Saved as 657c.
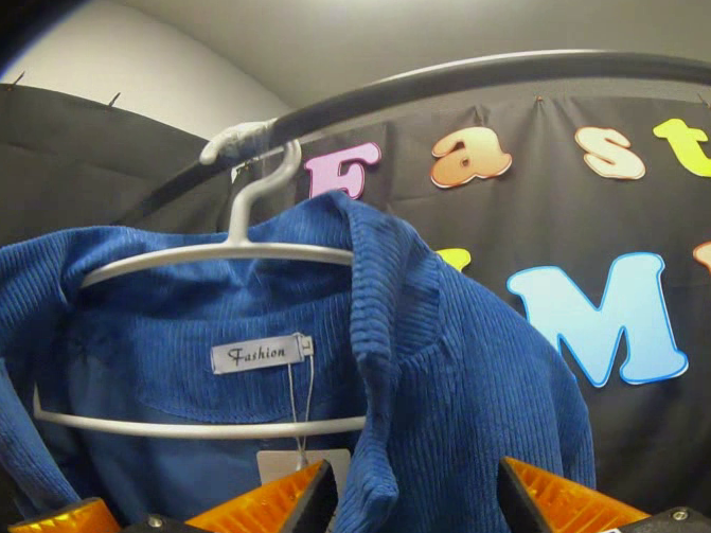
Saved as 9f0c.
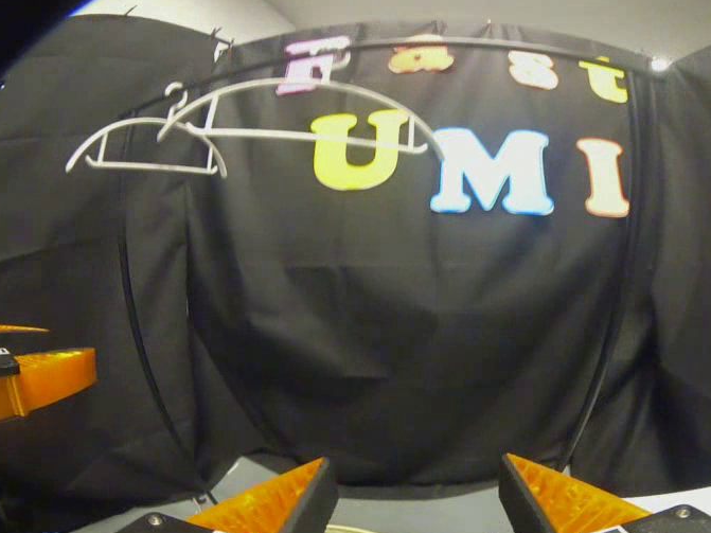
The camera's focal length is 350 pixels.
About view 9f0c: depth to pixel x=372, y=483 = 99.1 centimetres
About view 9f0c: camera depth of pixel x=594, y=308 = 84.7 centimetres
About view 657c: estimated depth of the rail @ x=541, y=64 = 11.3 centimetres
